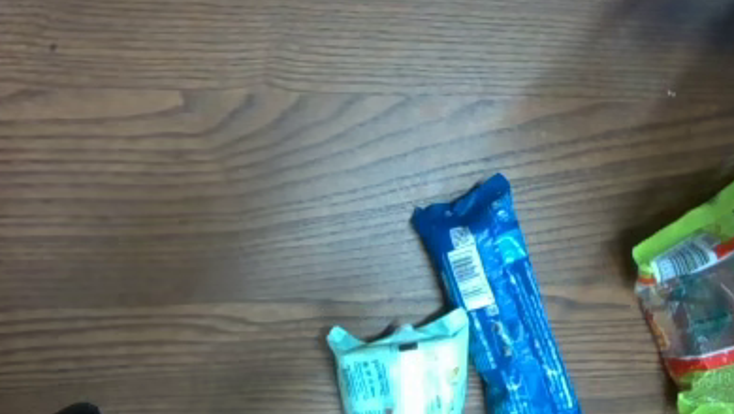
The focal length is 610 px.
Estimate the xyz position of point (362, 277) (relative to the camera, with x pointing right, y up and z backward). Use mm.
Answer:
(-2, -42, -367)

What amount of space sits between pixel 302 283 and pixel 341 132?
0.093m

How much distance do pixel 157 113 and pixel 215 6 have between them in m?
0.072

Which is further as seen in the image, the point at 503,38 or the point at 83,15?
the point at 503,38

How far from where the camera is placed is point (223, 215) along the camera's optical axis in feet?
1.188

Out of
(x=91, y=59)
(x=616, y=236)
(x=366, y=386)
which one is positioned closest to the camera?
(x=366, y=386)

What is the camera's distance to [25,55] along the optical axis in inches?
14.10

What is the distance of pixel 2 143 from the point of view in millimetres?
354

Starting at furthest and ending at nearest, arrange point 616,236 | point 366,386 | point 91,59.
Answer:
1. point 616,236
2. point 91,59
3. point 366,386

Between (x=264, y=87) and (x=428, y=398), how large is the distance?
7.96 inches

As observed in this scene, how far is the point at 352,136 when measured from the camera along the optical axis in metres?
0.373

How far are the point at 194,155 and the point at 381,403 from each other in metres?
0.176

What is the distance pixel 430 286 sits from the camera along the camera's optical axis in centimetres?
37.1

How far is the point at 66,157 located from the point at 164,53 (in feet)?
0.261

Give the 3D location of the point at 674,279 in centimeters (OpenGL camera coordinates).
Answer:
(18.5, -4.4, -35.1)

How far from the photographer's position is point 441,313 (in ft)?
1.215

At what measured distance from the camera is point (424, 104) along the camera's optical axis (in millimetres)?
379

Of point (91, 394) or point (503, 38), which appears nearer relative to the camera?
point (91, 394)

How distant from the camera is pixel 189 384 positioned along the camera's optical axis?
354 mm

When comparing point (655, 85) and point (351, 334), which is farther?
point (655, 85)

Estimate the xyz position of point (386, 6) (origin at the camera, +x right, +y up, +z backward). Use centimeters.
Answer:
(1.3, 12.4, -38.1)

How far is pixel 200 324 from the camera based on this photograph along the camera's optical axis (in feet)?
1.170

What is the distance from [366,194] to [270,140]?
0.213 ft
